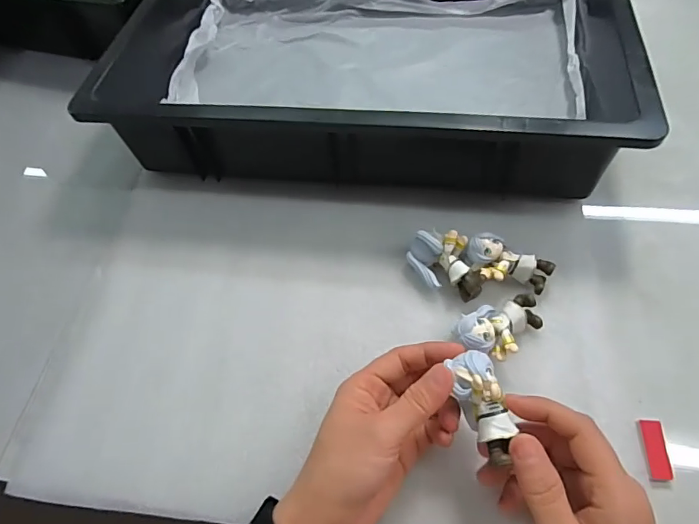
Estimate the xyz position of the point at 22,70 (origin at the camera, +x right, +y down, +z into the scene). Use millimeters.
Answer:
(-388, -227, 532)

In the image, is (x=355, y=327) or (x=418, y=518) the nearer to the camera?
(x=418, y=518)

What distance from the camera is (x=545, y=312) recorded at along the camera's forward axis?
1.123 feet

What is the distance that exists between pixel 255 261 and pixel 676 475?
1.091ft

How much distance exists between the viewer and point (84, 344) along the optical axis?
370mm

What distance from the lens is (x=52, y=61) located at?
1.759ft

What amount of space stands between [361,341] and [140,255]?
0.220m

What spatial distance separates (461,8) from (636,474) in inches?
19.09

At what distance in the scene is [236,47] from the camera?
1.741 ft

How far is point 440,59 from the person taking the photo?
48.9 centimetres

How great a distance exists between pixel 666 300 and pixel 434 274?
0.170m

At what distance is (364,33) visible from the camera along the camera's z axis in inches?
20.29

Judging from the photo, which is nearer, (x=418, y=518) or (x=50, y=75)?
(x=418, y=518)

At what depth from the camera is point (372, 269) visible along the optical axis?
381mm

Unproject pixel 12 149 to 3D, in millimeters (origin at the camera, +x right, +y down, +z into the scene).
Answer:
(-351, -118, 471)

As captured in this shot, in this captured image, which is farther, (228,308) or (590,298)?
(228,308)

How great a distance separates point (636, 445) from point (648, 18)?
1.672 feet

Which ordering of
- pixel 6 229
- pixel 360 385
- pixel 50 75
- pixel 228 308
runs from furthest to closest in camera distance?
pixel 50 75 → pixel 6 229 → pixel 228 308 → pixel 360 385

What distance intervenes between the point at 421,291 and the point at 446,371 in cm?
10.7

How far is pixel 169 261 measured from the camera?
1.345 ft

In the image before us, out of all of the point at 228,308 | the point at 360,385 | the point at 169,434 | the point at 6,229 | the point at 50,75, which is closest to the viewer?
the point at 360,385

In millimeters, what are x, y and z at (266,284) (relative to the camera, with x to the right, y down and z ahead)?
(-70, 18, 387)

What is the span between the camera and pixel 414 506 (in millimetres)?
291
